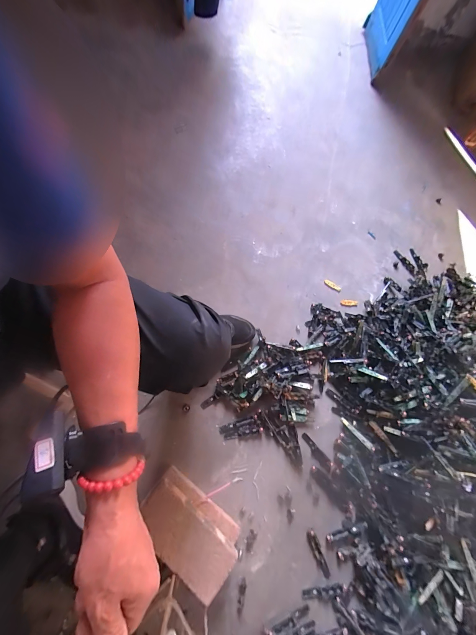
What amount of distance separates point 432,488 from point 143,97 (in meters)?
1.723

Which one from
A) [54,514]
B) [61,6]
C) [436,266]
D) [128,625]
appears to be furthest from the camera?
[61,6]

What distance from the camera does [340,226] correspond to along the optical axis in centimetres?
98.3

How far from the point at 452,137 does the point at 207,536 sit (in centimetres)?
149.0

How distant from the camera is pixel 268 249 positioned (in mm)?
911

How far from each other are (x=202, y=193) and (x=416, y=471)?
111.6cm

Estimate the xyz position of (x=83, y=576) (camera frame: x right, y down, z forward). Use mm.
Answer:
(-124, 208, 211)

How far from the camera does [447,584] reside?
594 millimetres

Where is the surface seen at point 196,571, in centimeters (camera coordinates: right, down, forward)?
(-8.5, 51.8, 53.4)

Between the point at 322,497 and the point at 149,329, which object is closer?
the point at 149,329

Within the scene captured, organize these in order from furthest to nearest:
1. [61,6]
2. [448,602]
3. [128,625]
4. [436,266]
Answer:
1. [61,6]
2. [436,266]
3. [448,602]
4. [128,625]

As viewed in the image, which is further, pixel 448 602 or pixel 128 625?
pixel 448 602

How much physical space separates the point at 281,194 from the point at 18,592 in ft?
3.920

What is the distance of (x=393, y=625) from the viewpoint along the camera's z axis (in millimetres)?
578

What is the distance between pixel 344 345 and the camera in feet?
2.583

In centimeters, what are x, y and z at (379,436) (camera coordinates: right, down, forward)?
(38.9, 32.8, 72.0)

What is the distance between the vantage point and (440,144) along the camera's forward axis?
1.017 meters

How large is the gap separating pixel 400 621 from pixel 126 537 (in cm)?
74.7

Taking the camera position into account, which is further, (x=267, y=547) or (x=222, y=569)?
(x=267, y=547)

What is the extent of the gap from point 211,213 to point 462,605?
4.075 ft

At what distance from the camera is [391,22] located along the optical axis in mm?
803

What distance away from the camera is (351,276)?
2.965 ft

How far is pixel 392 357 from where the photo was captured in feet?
2.393
